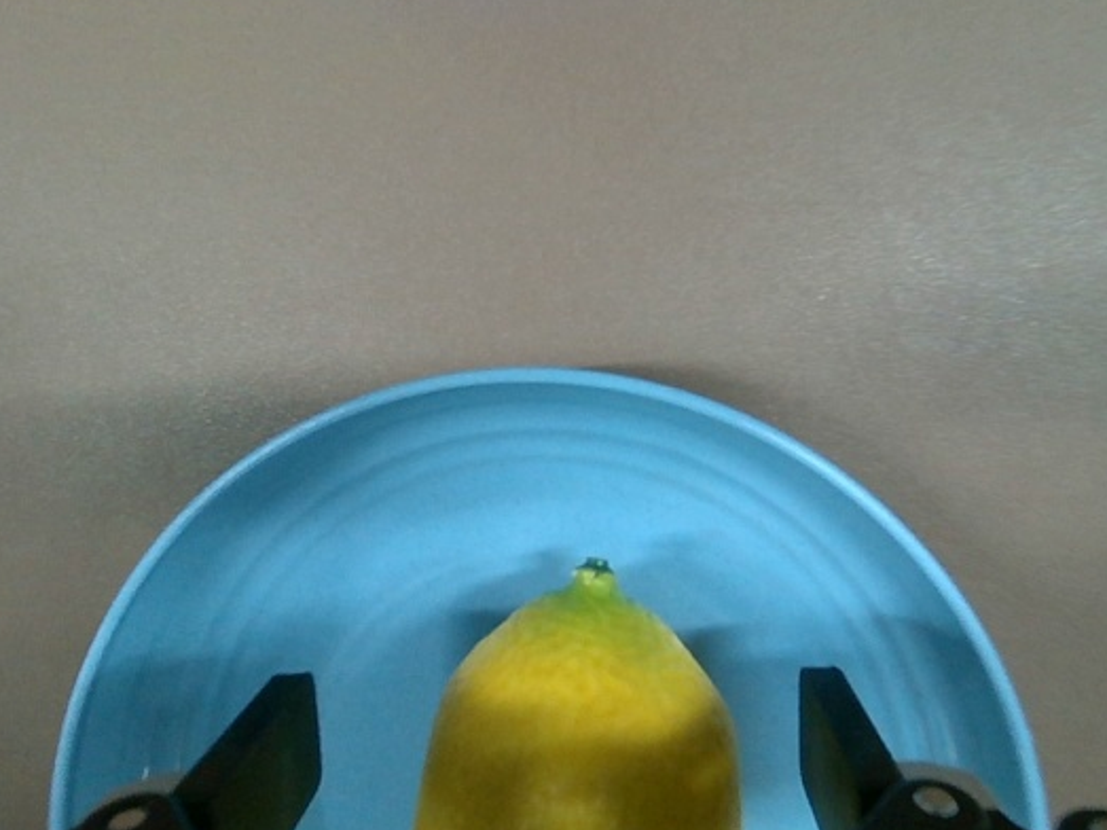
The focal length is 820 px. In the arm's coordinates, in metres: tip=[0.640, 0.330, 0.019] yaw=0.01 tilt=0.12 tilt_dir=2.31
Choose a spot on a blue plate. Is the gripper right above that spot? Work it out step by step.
Blue plate: at (248, 547)
Spot straight below the gripper: (560, 680)
Error right in the picture ≈ -0.065 m
Error up in the picture ≈ 0.027 m
Picture right, in the arm's axes = (cos(yaw), sin(yaw)) = (cos(0.01), sin(0.01)) = (1.000, 0.010)
Picture up, in the arm's axes = (-sin(yaw), cos(yaw)) = (-0.010, 1.000)
Move = error right * picture right + error up * picture up = -0.065 * (1.000, 0.010) + 0.027 * (-0.010, 1.000) = (-0.065, 0.026) m
Target = tip + move = (0.640, 0.330) + (-0.065, 0.026) = (0.575, 0.356) m
Length of the move = sqrt((-0.065)^2 + 0.026^2) = 0.070 m
Lined up (within 0.02 m)? 0.070 >= 0.02, so no
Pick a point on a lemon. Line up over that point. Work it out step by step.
Lemon: at (578, 750)
Spot straight below the gripper: (560, 680)
Error right in the picture ≈ 0.008 m
Error up in the picture ≈ 0.003 m
Picture right, in the arm's axes = (cos(yaw), sin(yaw)) = (cos(0.01), sin(0.01)) = (1.000, 0.010)
Picture up, in the arm's axes = (-sin(yaw), cos(yaw)) = (-0.010, 1.000)
Move = error right * picture right + error up * picture up = 0.008 * (1.000, 0.010) + 0.003 * (-0.010, 1.000) = (0.008, 0.003) m
Target = tip + move = (0.640, 0.330) + (0.008, 0.003) = (0.648, 0.333) m
Length of the move = sqrt(0.008^2 + 0.003^2) = 0.009 m
Lined up already (within 0.02 m)? 0.009 < 0.02, so yes
